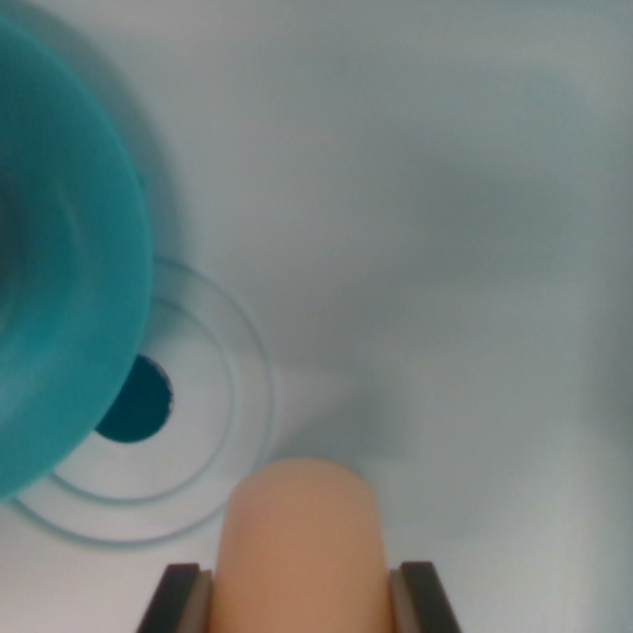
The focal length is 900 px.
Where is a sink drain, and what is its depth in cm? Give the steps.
Position in the image: (136, 404)
Edges: (120, 442), (161, 371)
Size in the image = √((161 − 120)² + (442 − 371)²) = 82 px
Real size ≈ 1.6 cm
Depth = focal length × real size ÷ size in the image = 900 × 1.6 ÷ 82 = 17.6 cm
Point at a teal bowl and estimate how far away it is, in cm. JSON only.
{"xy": [48, 295], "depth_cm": 16.6}
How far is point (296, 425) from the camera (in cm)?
18.2
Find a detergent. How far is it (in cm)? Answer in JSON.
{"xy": [300, 539], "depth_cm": 14.0}
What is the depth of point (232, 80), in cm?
17.2
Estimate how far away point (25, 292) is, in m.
0.167
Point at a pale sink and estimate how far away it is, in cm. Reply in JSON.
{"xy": [476, 191], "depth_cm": 17.9}
